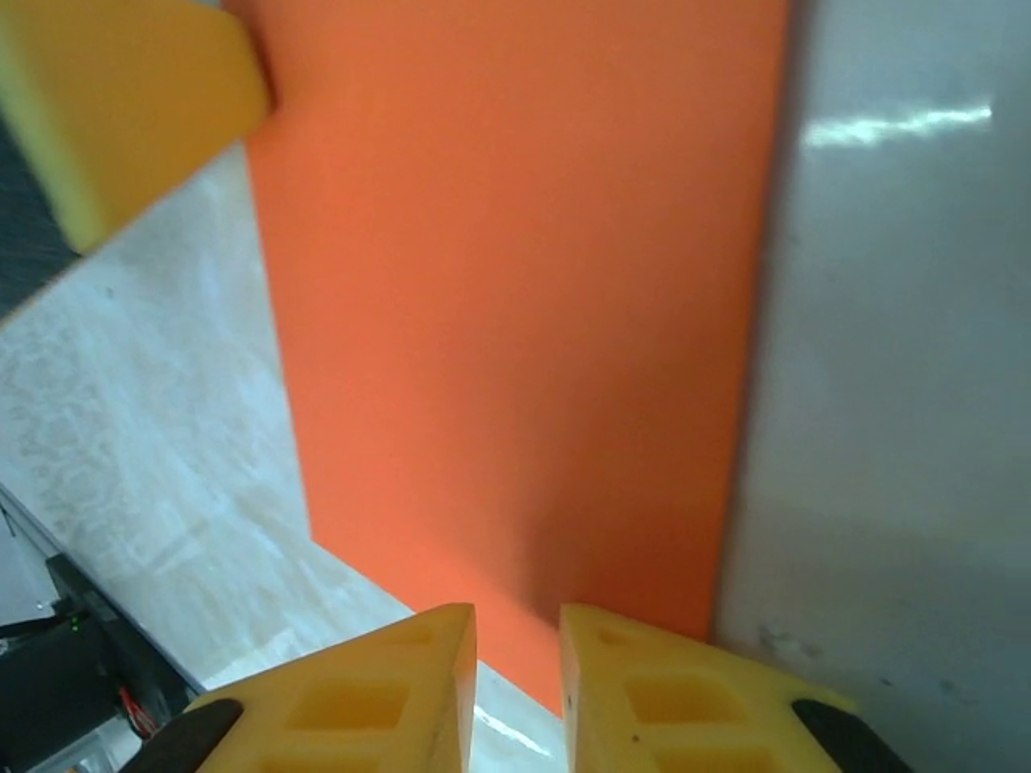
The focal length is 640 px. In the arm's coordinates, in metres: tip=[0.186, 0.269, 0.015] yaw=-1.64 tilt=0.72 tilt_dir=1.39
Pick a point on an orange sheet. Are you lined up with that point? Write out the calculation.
Orange sheet: pixel (509, 192)
Spot straight below the gripper: (548, 609)
Offset right in the image ≈ -0.005 m
Offset up in the image ≈ 0.062 m
Image right, in the arm's axes = (cos(yaw), sin(yaw)) = (cos(-1.64), sin(-1.64)) = (-0.069, -0.998)
Image up, in the arm's axes = (-sin(yaw), cos(yaw)) = (0.998, -0.069)
Move = offset right × image right + offset up × image up = -0.005 × (-0.069, -0.998) + 0.062 × (0.998, -0.069) = (0.062, 0.001) m
Target = tip + move = (0.186, 0.269) + (0.062, 0.001) = (0.248, 0.270) m
Length of the move = √(0.062² + 0.001²) = 0.062 m
Lined up (within 0.02 m)? 0.062 ≥ 0.02, so no
